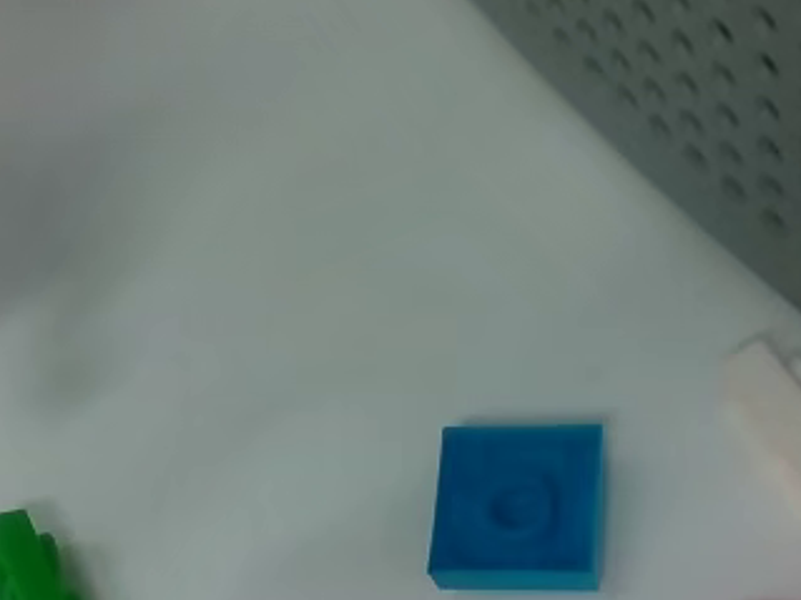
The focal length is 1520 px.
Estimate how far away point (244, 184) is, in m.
0.366
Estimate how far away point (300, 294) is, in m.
0.346
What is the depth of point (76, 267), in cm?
37.2
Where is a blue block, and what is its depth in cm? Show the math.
Position in the image: (523, 490)
Opposite edges: (438, 505), (604, 508)
Span in the image = sqrt((604 - 438)^2 + (508 - 505)^2) = 166 px
Actual span: about 3.2 cm
Depth = focal length * actual span / span in the image = 1520 * 3.2 / 166 = 29.3 cm
